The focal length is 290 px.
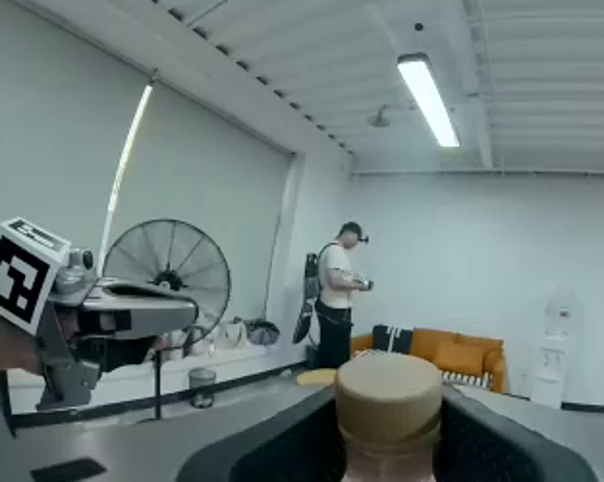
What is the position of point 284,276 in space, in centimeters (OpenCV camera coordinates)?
(-21.1, 41.9, 354.3)

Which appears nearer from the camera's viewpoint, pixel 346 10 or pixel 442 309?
pixel 346 10

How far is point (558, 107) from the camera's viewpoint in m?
1.836

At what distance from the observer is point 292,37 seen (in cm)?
211.4

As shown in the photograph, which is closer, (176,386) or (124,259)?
(124,259)

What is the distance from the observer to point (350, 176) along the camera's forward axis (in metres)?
4.395

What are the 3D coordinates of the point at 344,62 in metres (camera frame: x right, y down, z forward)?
(0.290, -1.505, 2.274)

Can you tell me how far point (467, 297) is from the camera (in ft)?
10.057

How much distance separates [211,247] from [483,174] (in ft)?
10.516

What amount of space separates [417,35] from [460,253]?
2493 millimetres

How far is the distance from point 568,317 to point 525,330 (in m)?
0.561

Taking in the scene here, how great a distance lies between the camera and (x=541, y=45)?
1.348m

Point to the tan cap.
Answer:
[386,403]

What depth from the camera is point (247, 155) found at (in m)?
3.302

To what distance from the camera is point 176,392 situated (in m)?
2.513

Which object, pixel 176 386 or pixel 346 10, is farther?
pixel 176 386

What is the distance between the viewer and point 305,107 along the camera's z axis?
3172 mm

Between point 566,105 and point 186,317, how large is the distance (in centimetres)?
306.4
